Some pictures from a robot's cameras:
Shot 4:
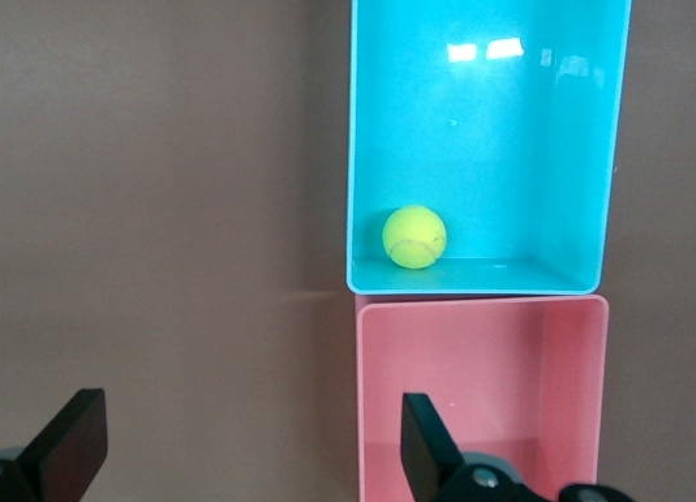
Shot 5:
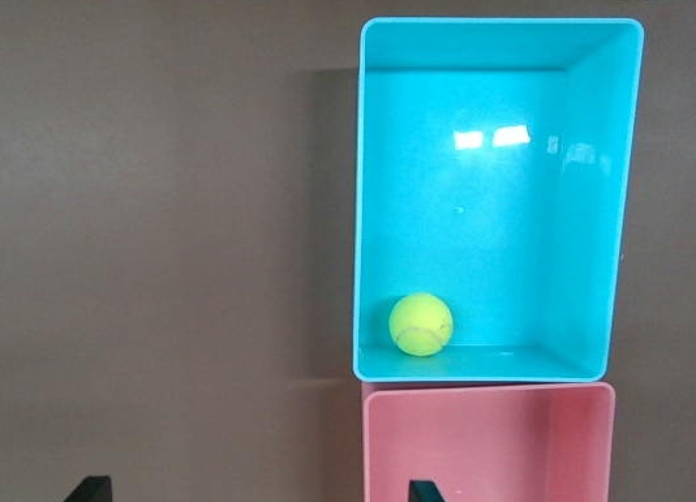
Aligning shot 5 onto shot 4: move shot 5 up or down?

Up.

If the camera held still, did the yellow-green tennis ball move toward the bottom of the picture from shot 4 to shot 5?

Yes.

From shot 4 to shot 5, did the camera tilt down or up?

Up.

